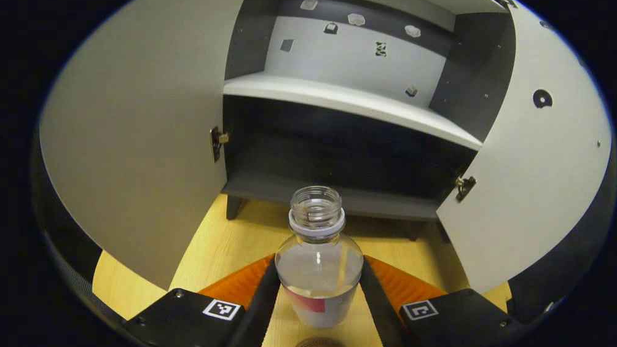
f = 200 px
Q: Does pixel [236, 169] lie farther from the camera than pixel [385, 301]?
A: Yes.
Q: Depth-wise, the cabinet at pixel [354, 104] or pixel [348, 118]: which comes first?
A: The cabinet at pixel [354, 104].
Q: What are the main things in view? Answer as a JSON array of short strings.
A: ["clear bottle", "open cabinet", "cabinet doors", "shelf", "door hinges", "gripper fingers", "black and white square markers", "wooden surface"]
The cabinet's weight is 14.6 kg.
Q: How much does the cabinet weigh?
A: The cabinet weighs 14.6 kg.
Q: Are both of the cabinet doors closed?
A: No, both are open.
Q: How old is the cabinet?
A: I can't tell the cabinet's age from the photo.
